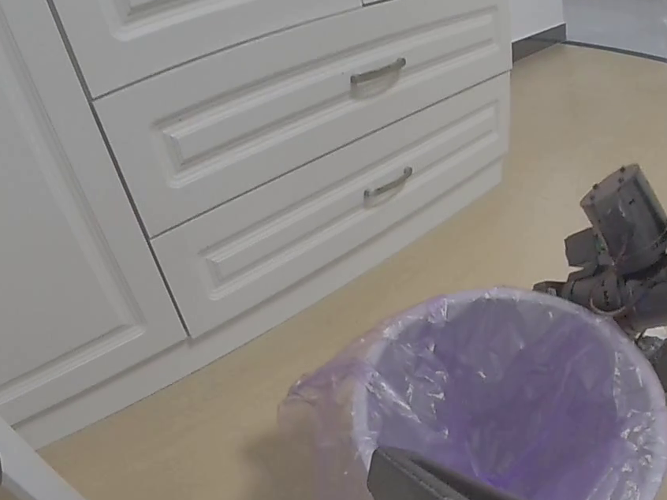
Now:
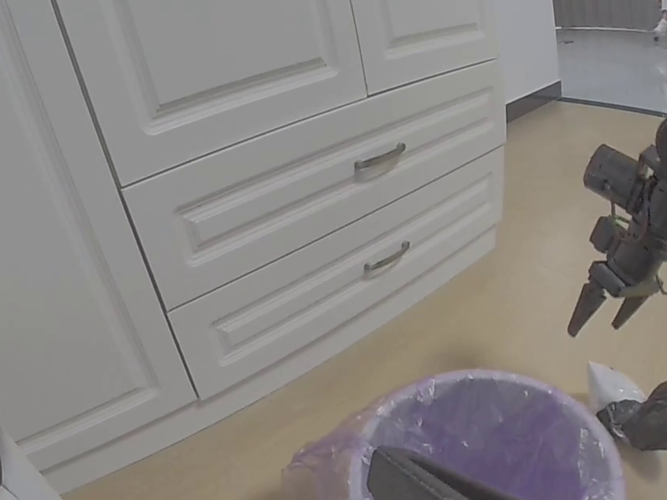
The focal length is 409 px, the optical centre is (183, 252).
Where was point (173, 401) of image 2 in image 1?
[162, 340]
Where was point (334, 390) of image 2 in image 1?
[335, 327]
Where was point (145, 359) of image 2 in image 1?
[128, 292]
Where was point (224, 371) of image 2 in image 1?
[215, 305]
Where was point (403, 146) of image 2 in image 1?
[402, 61]
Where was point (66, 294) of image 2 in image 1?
[37, 221]
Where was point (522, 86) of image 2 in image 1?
[526, 27]
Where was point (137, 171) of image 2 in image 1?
[108, 81]
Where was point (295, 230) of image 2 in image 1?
[287, 149]
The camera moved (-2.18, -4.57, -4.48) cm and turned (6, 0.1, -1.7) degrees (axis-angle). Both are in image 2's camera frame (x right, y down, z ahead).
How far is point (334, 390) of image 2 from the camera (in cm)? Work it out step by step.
In image 1: (335, 327)
Lens distortion: too large to triangulate
Depth ≈ 66.5 cm
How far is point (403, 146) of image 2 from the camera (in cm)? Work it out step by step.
In image 1: (402, 61)
Lens distortion: too large to triangulate
Depth ≈ 60.0 cm
